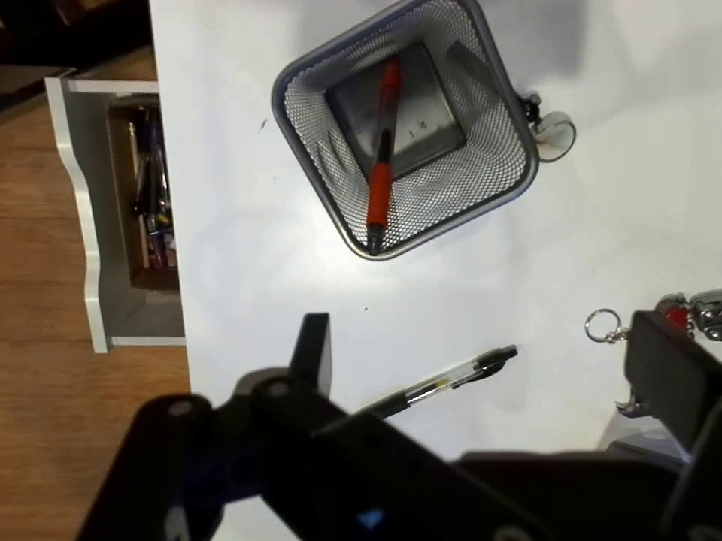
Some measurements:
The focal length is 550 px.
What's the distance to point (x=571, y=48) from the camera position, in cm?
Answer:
The depth is 34.2 centimeters.
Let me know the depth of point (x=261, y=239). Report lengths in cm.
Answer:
Depth: 38.6 centimeters.
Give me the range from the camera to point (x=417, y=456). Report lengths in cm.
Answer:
Close to 8.7 centimeters.
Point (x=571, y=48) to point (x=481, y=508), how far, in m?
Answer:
I get 0.339 meters.
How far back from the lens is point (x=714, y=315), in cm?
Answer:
Approximately 37.4 centimeters.
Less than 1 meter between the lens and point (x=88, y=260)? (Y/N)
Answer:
Y
